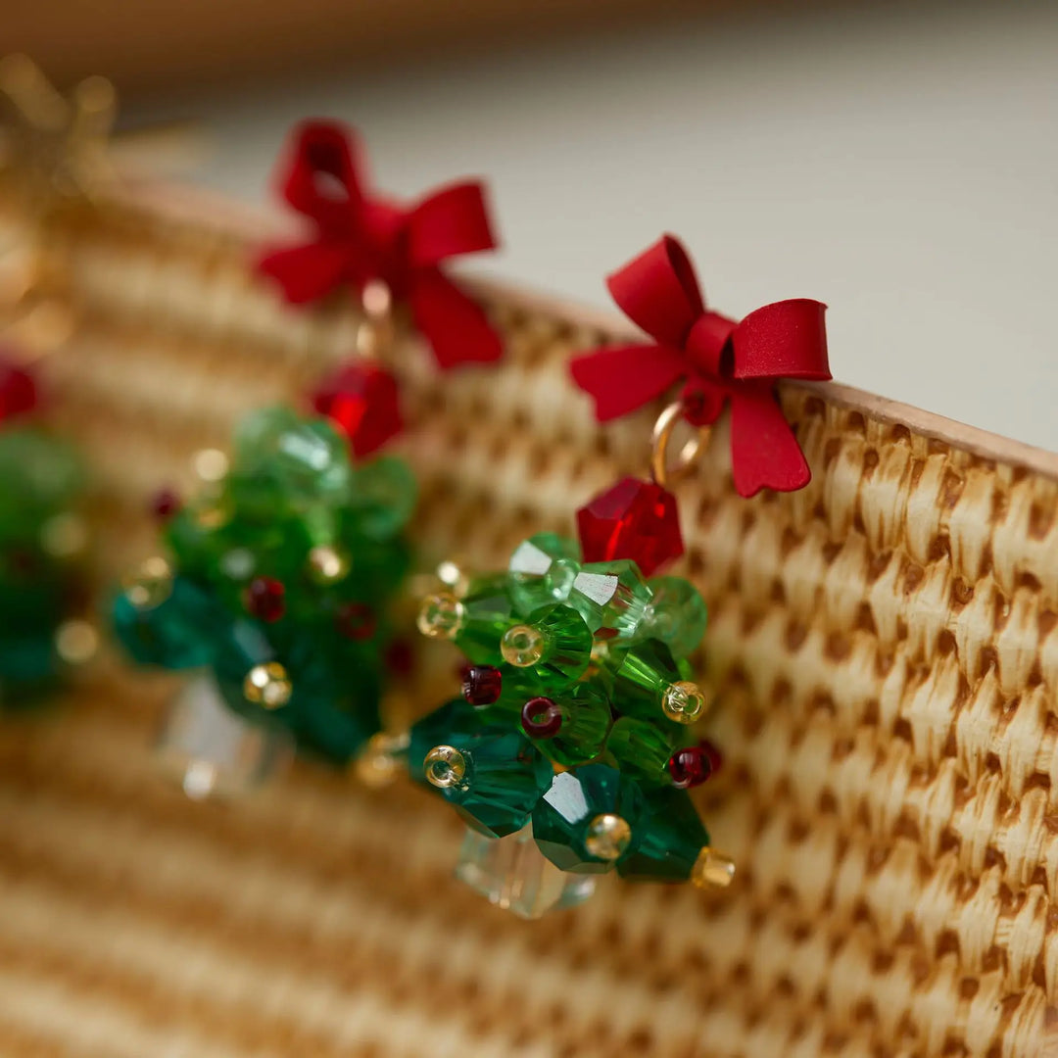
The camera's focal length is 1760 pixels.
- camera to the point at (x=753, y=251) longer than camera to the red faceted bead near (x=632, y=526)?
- yes
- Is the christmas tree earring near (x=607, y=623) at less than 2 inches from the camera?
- no
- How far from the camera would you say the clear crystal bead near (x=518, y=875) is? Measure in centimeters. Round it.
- Close to 10 centimeters.
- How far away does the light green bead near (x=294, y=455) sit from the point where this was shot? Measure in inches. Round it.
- About 4 inches from the camera.
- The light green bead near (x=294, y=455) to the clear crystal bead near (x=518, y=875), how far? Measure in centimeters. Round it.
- ~3 centimeters
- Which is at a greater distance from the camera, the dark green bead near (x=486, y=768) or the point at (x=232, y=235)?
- The point at (x=232, y=235) is farther.
